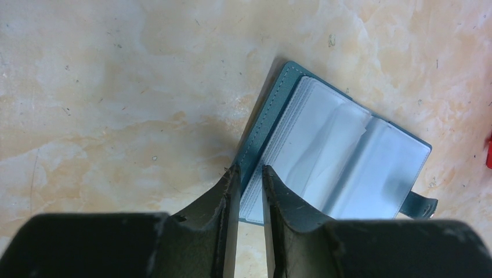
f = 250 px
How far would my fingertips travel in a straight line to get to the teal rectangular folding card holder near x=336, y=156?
About 6.5 cm.
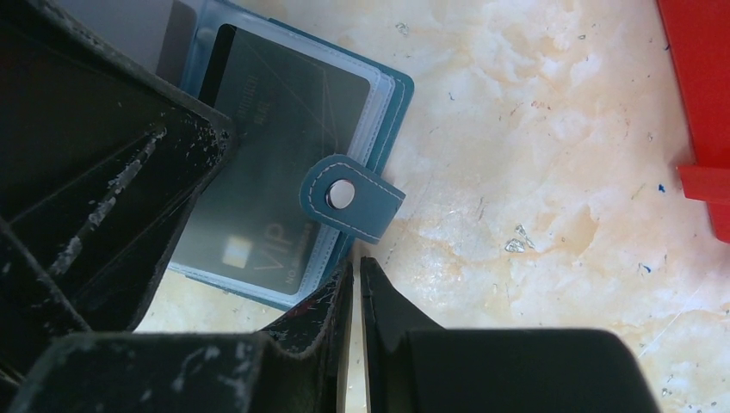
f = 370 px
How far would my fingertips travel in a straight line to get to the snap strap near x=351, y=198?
About 3.2 cm.
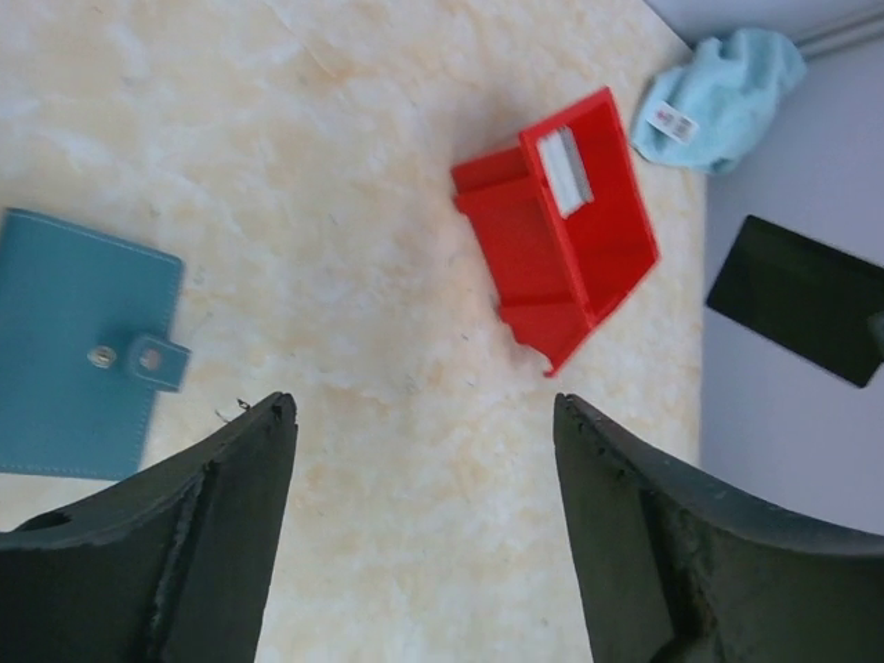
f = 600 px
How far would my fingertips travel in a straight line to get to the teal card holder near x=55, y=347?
About 17.9 cm.
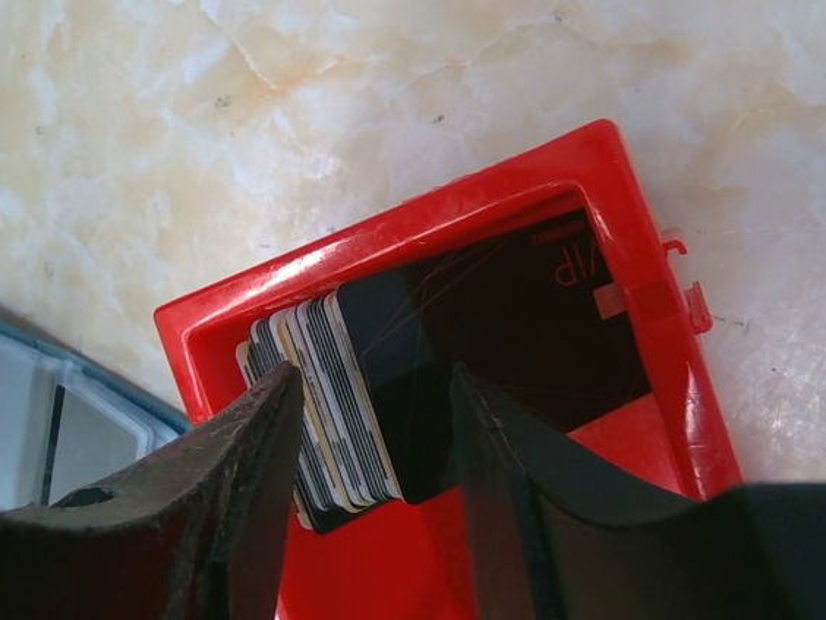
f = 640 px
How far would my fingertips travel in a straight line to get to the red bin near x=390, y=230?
About 3.4 cm.
